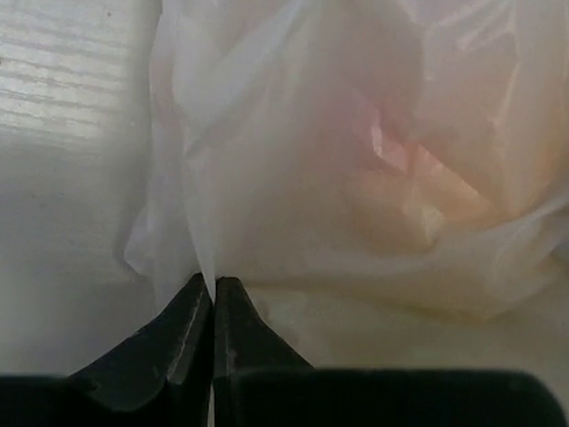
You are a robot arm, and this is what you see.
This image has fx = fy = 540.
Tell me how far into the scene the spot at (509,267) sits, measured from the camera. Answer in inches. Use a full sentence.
The z-distance from the camera to the spot at (509,267) is 7.8 in.
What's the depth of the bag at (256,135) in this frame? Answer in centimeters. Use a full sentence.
The bag at (256,135) has a depth from the camera of 16.3 cm.
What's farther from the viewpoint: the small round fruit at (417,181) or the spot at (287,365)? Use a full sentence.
Given the small round fruit at (417,181) and the spot at (287,365), the farther one from the lens is the small round fruit at (417,181).
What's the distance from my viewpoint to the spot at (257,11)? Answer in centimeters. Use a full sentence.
Measured from the camera, the spot at (257,11) is 15.7 cm away.
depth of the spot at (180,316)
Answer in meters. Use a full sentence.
Looking through the camera, the spot at (180,316) is about 0.108 m away.
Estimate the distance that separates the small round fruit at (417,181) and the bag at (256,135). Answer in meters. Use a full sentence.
The distance separating the small round fruit at (417,181) and the bag at (256,135) is roughly 0.057 m.
